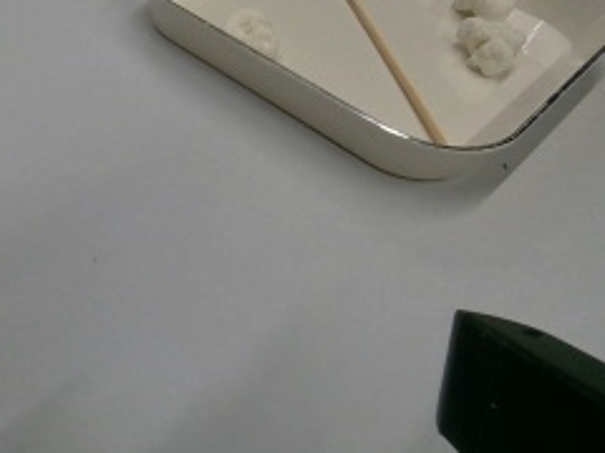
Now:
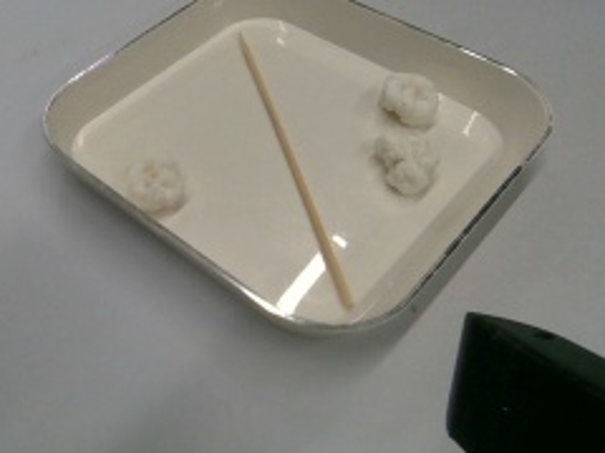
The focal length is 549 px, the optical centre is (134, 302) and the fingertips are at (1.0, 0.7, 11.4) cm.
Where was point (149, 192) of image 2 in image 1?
[250, 38]
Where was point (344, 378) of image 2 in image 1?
[435, 220]
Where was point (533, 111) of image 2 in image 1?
[604, 14]
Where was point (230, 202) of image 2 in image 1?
[321, 65]
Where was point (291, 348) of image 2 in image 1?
[388, 184]
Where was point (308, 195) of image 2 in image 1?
[397, 67]
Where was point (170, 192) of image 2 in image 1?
[267, 45]
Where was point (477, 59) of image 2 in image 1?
out of view
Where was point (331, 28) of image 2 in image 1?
out of view
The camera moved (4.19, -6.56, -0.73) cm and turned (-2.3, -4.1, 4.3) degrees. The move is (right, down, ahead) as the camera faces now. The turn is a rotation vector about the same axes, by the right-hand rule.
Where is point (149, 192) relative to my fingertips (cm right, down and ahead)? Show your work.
In image 1: (250, 38)
Lens distortion: small
Without the rotation = (250, 38) rotated by (2.3, 4.1, -4.3) degrees = (273, -4)
Parallax in y = -4 - 192 = -196 px
Pixels from centre = -4 - 302 = -306 px
Depth = (focal length × move down - pixels from centre × move ahead) / parallax = (549 × (-6.56) - (-306) × (-0.73)) / (-196) = (-3601.44 - 223.38) / (-196) = -3824.82 / (-196) = 19.5 cm
Right of the camera = (x - centre x) × depth / focal length = (149 - 134) × 19.5 / 549 = 0.5 cm
Down from the camera = (y - centre y) × depth / focal length = (192 - 302) × 19.5 / 549 = -3.9 cm
From the fingertips = (right, down, depth) - fingertips = (0.5, -3.9, 19.5) - (1.0, 0.7, 11.4) = (-0.5, -4.6, 8.1) cm
Between the fingers? no
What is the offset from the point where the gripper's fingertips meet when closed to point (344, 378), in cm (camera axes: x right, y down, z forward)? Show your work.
In image 1: (435, 220)
Lens distortion: small
Without the rotation = (435, 220) rotated by (2.3, 4.1, -4.3) degrees = (483, 168)
Parallax in y = 168 - 378 = -210 px
Pixels from centre = 168 - 302 = -134 px
Depth = (focal length × move down - pixels from centre × move ahead) / parallax = (549 × (-6.56) - (-134) × (-0.73)) / (-210) = (-3601.44 - 97.82) / (-210) = -3699.26 / (-210) = 17.6 cm
Right of the camera = (x - centre x) × depth / focal length = (344 - 134) × 17.6 / 549 = 6.7 cm
Down from the camera = (y - centre y) × depth / focal length = (378 - 302) × 17.6 / 549 = 2.4 cm
From the fingertips = (right, down, depth) - fingertips = (6.7, 2.4, 17.6) - (1.0, 0.7, 11.4) = (5.7, 1.7, 6.2) cm
Between the fingers? no
